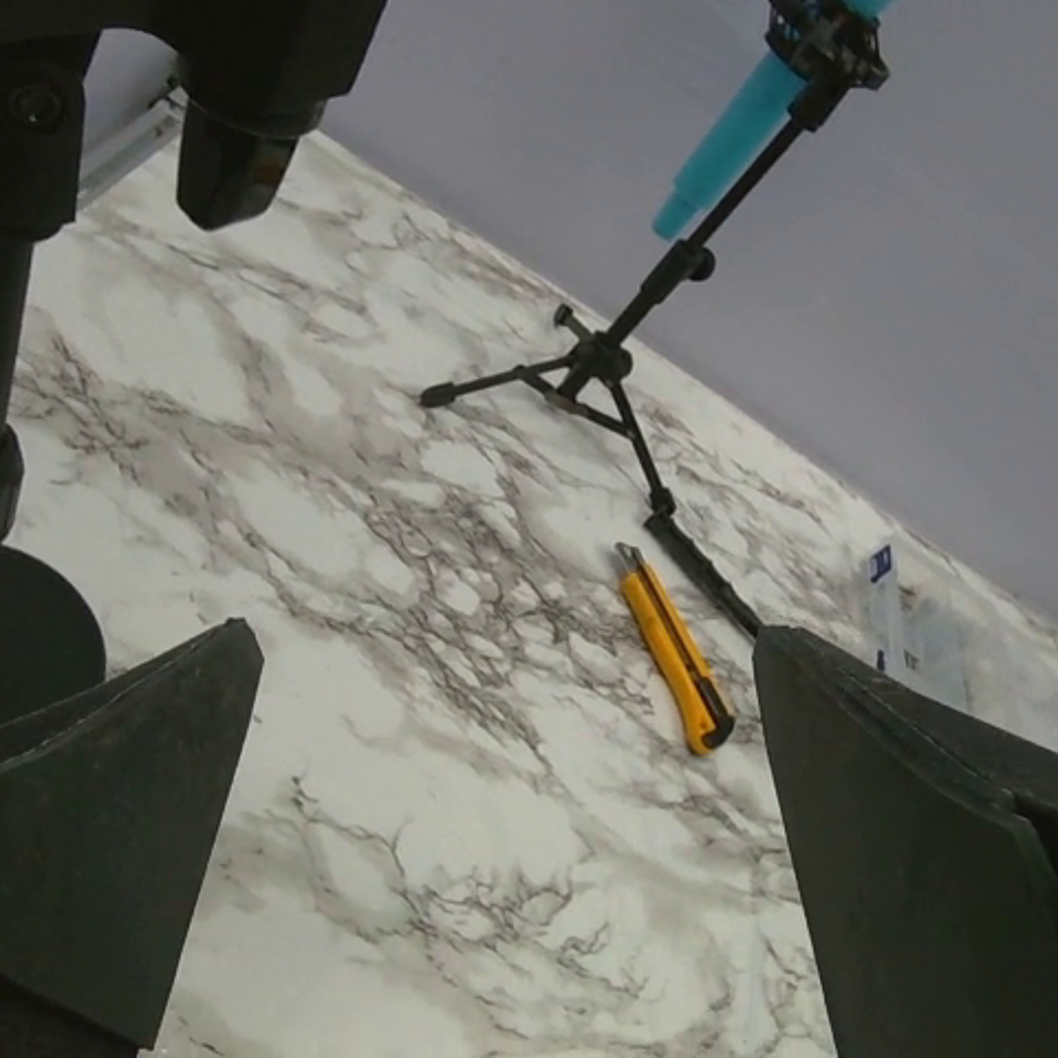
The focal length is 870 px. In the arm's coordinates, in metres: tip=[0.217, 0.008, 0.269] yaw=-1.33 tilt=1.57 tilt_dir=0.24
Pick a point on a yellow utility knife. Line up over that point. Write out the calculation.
Yellow utility knife: pixel (706, 715)
Going straight down, the gripper lands at: (168, 969)
Error right in the image ≈ 0.266 m
Error up in the image ≈ 0.172 m
Image right, in the arm's axes = (cos(yaw), sin(yaw)) = (cos(-1.33), sin(-1.33)) = (0.238, -0.971)
Image up, in the arm's axes = (-sin(yaw), cos(yaw)) = (0.971, 0.238)
Move = error right · image right + error up · image up = 0.266 · (0.238, -0.971) + 0.172 · (0.971, 0.238) = (0.230, -0.217) m
Goal = tip + move = (0.217, 0.008) + (0.230, -0.217) = (0.447, -0.209) m
Length of the move = √(0.230² + (-0.217)²) = 0.316 m
Lined up already (within 0.02 m)? 0.316 ≥ 0.02, so no
